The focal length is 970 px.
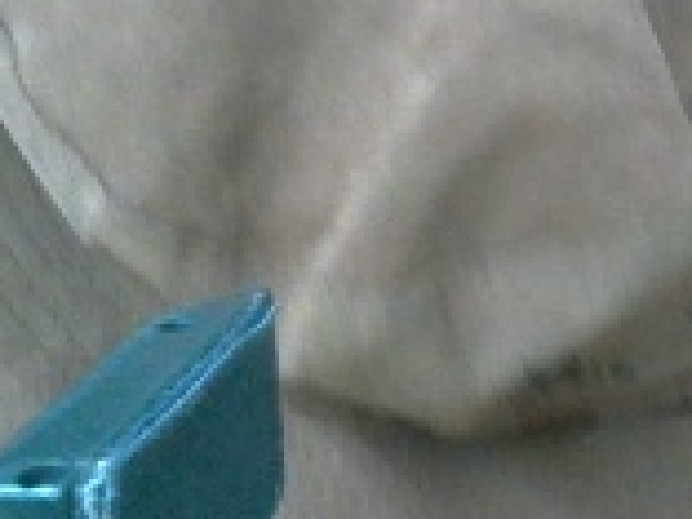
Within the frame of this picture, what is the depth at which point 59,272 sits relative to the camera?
0.678ft

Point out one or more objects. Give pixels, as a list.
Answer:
- brown wide-brimmed hat (507, 148)

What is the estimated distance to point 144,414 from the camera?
75 mm

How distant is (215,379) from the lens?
3.28 inches

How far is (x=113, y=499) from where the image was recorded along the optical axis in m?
0.068

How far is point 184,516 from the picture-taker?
0.080 m

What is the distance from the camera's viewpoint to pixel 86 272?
0.207 metres

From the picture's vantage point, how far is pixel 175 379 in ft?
0.264
